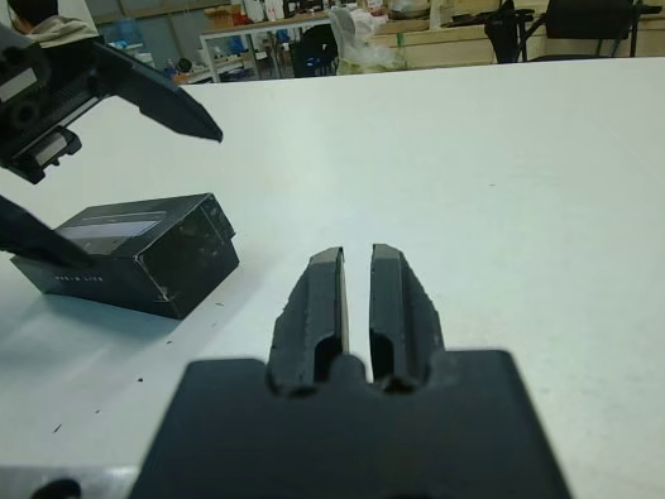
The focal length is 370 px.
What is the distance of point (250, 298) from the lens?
19.1cm

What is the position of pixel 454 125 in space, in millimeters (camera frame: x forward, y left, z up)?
(362, -118, 119)

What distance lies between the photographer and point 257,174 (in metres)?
0.338

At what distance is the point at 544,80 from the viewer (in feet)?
1.454

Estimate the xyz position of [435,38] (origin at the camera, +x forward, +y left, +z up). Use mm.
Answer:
(2476, -672, 1370)

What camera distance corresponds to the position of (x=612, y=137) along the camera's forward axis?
0.920 ft

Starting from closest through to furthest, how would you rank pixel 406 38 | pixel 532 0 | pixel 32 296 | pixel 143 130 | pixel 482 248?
pixel 482 248
pixel 32 296
pixel 143 130
pixel 532 0
pixel 406 38

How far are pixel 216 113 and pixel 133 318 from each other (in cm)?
45.6

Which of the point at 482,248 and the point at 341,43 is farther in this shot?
the point at 341,43

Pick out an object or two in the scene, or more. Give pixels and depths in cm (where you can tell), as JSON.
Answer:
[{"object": "lid", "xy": [123, 221], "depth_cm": 20.5}, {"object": "person", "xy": [34, 9]}]

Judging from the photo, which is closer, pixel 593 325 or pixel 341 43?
pixel 593 325

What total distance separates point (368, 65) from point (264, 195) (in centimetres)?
247.0

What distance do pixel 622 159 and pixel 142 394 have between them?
0.313m

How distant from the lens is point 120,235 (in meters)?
0.190

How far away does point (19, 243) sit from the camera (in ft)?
0.551

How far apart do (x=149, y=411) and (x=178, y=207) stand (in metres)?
0.097

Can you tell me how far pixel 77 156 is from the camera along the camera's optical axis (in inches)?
19.39

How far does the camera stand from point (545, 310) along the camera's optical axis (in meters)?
0.149
